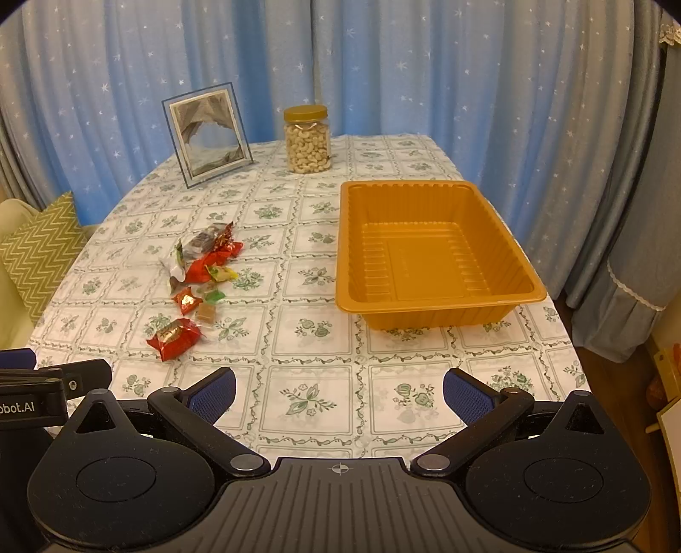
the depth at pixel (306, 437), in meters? 0.264m
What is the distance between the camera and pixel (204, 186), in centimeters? 64.8cm
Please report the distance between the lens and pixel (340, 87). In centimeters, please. 79.7cm
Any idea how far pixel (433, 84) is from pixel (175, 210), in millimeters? 773mm
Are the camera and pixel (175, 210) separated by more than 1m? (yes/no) no
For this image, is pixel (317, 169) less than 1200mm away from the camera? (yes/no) yes
